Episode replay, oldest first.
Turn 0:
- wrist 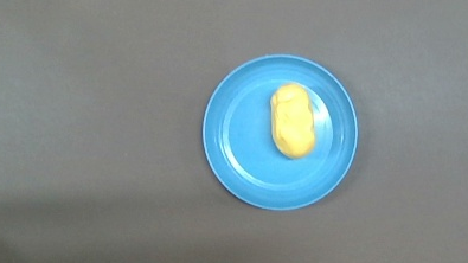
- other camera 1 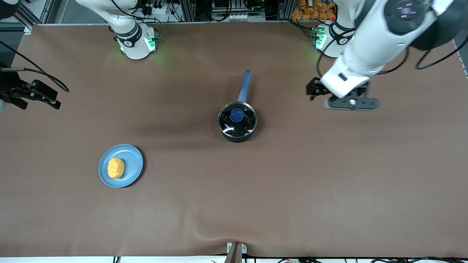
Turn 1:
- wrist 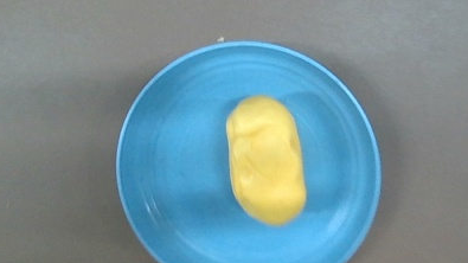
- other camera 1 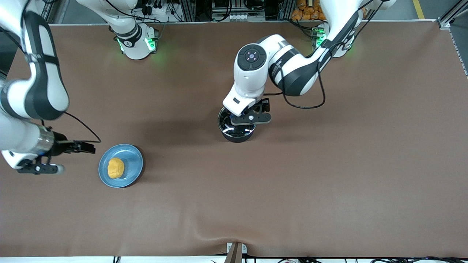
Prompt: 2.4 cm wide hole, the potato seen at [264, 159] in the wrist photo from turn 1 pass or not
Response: No

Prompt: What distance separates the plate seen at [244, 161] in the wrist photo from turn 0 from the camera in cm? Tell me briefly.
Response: 60 cm.

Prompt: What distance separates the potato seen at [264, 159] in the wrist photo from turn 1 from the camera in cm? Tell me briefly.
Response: 31 cm or so.

